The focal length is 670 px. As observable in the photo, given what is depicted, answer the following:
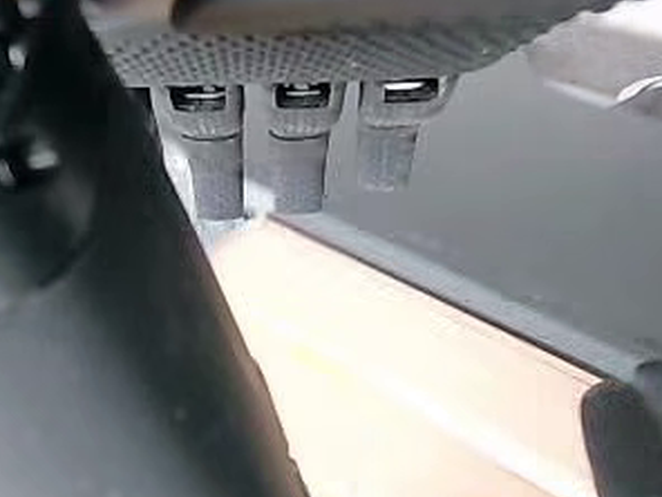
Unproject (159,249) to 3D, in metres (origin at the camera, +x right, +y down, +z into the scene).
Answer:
(-0.017, 0.000, 0.067)

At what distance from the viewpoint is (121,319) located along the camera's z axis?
0.205ft

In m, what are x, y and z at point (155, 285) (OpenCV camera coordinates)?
(-0.018, 0.004, 0.066)

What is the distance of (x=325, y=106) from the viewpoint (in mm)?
149

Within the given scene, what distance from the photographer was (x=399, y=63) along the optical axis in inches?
3.63

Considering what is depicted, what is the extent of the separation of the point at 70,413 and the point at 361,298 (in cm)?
33.0

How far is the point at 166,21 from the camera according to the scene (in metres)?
0.065

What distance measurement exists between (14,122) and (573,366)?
0.346 metres

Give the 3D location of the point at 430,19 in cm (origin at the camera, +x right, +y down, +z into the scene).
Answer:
(0.9, -2.1, 6.5)

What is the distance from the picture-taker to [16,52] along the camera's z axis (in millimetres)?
53

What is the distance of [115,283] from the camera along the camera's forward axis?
61 millimetres

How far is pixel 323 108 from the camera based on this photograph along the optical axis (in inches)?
5.89

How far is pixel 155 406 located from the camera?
6.7 cm

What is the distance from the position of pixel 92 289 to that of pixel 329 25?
3.5cm

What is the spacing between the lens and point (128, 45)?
0.079 metres
